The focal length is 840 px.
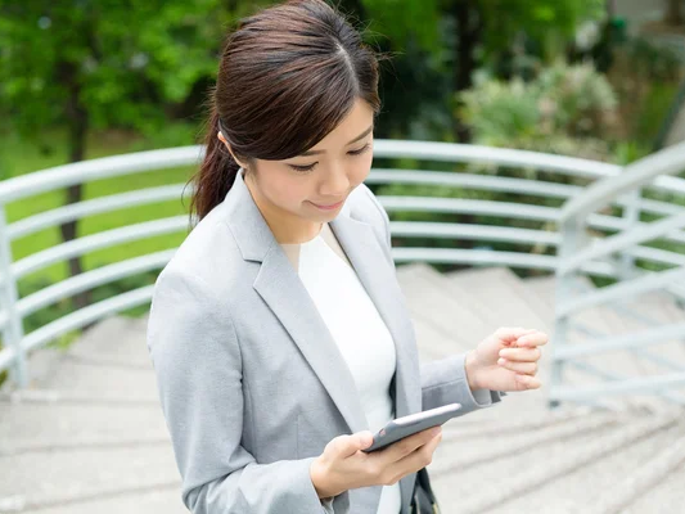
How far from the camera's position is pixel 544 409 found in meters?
4.73

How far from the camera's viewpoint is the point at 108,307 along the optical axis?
14.6 ft

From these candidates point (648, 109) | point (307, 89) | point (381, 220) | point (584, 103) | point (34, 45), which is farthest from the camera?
point (648, 109)

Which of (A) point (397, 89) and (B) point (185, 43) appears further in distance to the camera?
(A) point (397, 89)

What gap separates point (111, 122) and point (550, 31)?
5.68 meters

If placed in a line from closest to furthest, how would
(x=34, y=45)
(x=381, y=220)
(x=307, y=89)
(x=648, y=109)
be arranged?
(x=307, y=89)
(x=381, y=220)
(x=34, y=45)
(x=648, y=109)

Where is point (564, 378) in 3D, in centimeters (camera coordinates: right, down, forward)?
(141, 77, 534)

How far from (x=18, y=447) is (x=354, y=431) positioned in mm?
2316

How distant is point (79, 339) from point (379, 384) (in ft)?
10.9

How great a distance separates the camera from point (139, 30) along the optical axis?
720 centimetres

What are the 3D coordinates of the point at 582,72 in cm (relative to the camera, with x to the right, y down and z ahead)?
(288, -221, 1007)

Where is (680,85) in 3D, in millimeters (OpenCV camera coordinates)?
(5088, -2583, 12623)

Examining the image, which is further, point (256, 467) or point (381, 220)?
point (381, 220)

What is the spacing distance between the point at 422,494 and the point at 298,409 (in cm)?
53

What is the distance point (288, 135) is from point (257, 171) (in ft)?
0.50

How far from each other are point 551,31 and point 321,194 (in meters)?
10.1

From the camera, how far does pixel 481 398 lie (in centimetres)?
182

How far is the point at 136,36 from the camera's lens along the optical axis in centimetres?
732

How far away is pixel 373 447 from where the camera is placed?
1419mm

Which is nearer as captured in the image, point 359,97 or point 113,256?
point 359,97

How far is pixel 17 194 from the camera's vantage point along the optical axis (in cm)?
344

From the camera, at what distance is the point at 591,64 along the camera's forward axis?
12245 millimetres

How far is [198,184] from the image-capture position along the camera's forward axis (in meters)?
1.80
